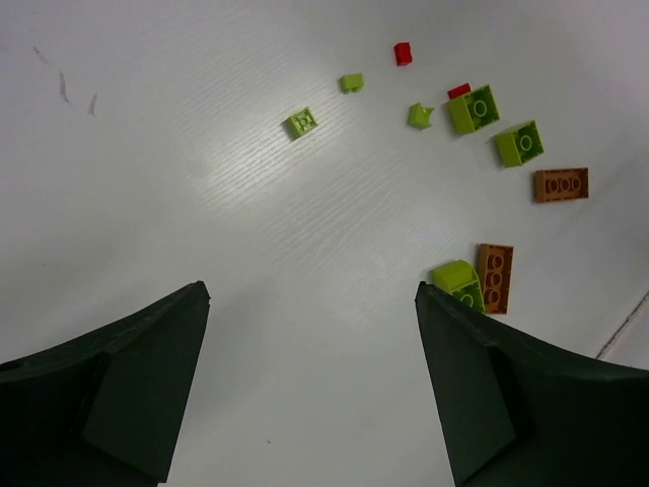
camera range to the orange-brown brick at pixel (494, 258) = 35.8 cm
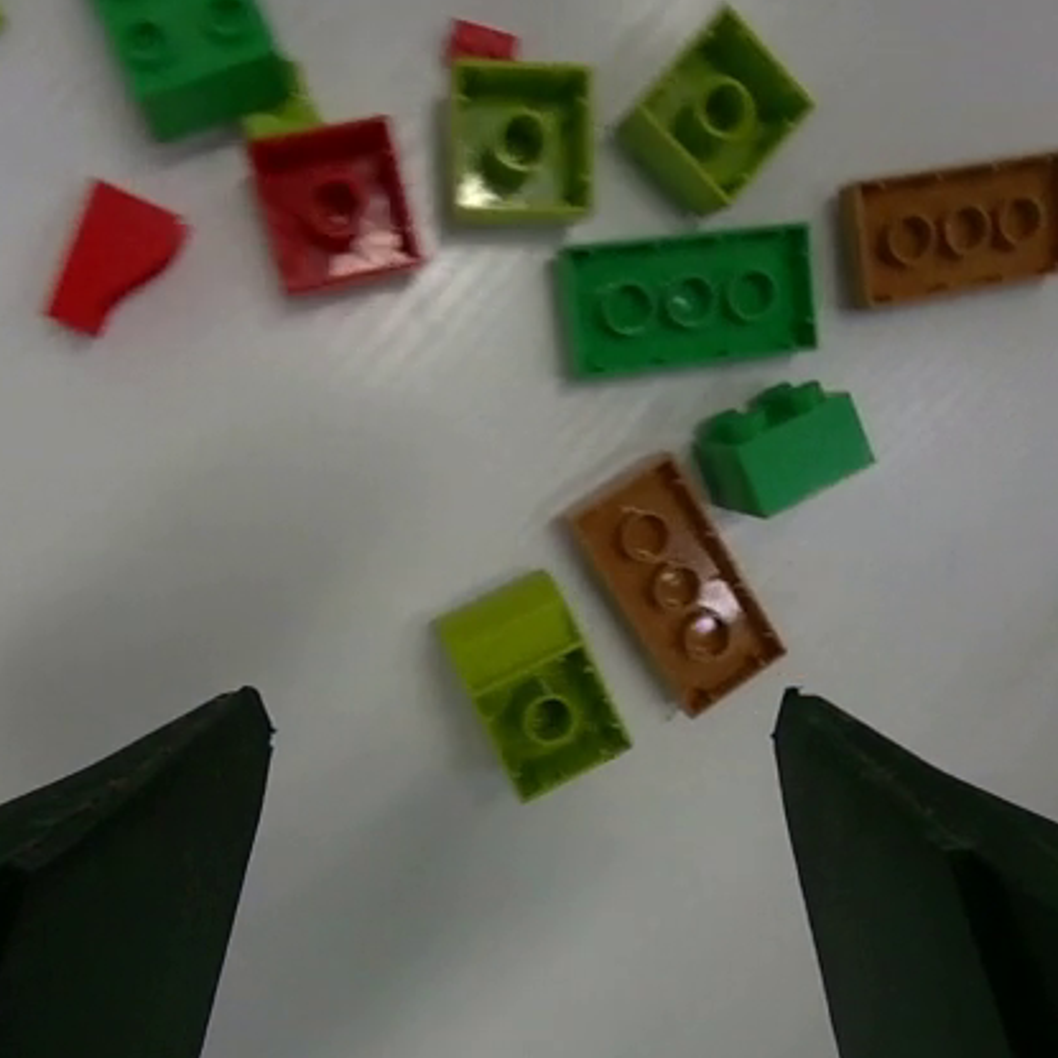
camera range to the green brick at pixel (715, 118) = 23.7 cm
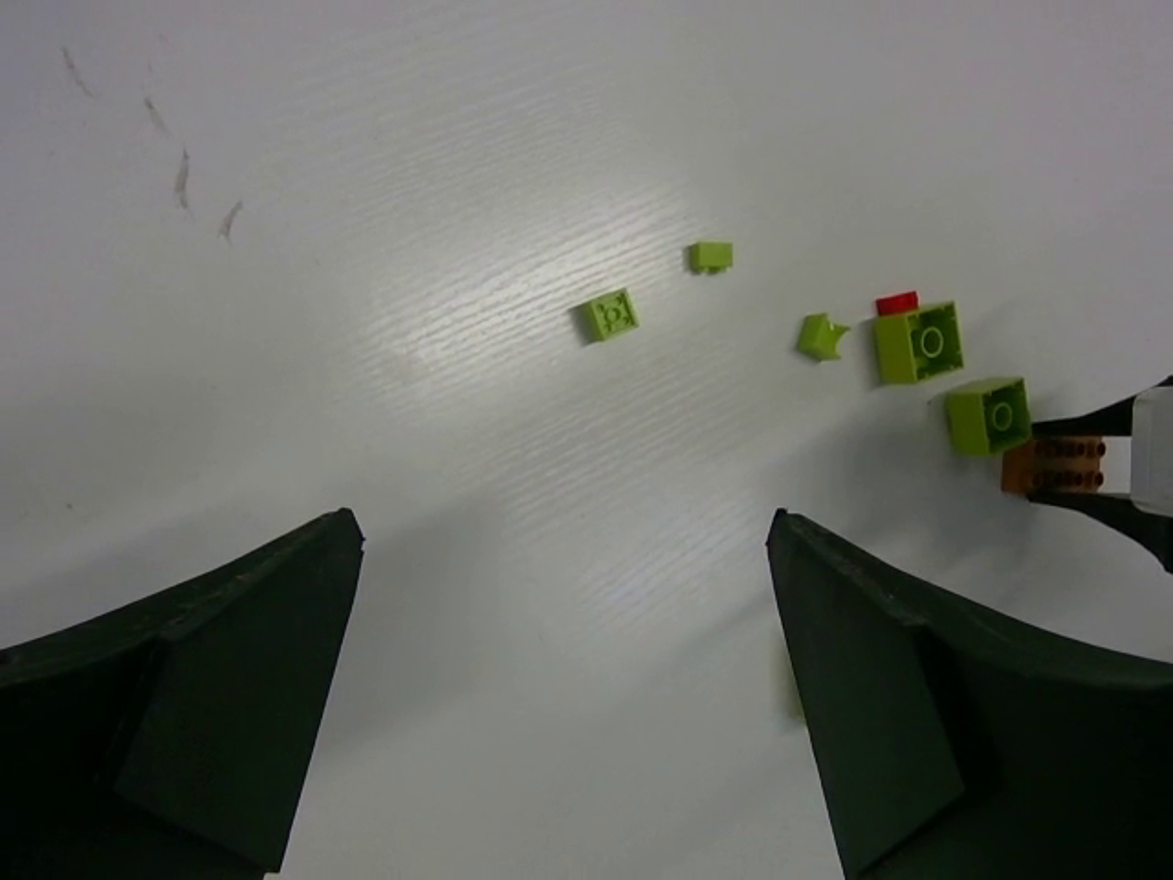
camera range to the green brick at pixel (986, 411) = 34.4 cm
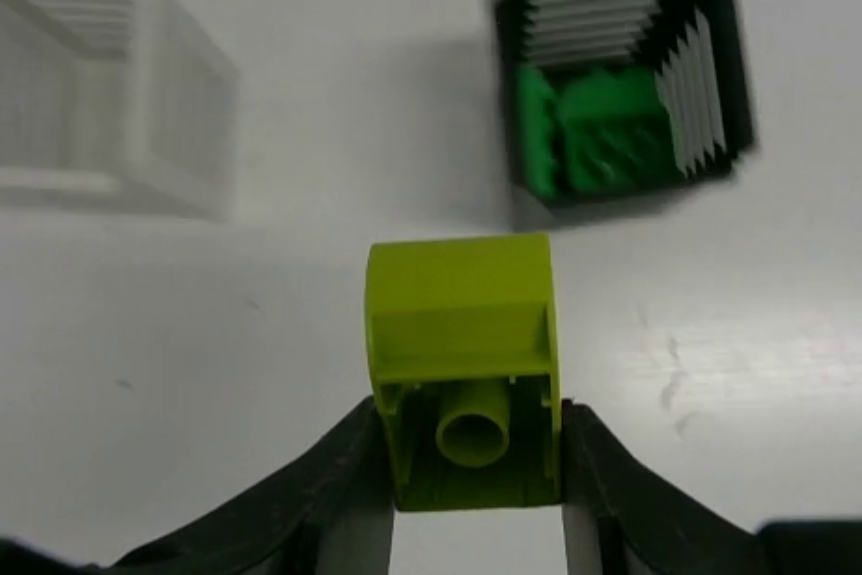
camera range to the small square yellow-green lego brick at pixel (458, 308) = 12.0 cm
